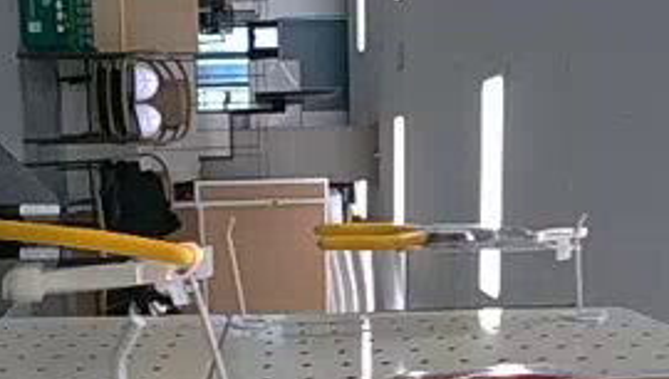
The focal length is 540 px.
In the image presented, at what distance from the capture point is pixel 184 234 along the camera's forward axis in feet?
11.27

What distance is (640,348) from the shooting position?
0.44 meters

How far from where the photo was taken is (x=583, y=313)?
1.751 ft

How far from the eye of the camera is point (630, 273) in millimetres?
1955

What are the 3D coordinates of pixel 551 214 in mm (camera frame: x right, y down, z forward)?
(949, 115, 2494)

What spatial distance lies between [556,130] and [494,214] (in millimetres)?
715

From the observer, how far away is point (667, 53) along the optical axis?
1.83 meters

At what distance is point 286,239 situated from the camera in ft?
11.53

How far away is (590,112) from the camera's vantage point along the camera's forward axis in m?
2.21

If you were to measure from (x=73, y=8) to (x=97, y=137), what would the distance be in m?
0.75

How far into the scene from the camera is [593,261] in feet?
7.10

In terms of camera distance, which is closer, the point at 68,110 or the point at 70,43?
the point at 70,43

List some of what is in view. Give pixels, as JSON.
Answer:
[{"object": "white hook", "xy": [216, 348]}]

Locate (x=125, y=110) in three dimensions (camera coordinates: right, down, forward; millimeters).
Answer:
(-1174, -446, 2938)

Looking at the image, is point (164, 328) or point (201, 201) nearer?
point (164, 328)

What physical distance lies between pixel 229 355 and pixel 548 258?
92.09 inches

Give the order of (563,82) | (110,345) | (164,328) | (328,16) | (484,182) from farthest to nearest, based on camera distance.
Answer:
1. (328,16)
2. (484,182)
3. (563,82)
4. (164,328)
5. (110,345)

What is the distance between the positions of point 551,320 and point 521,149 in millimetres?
2367
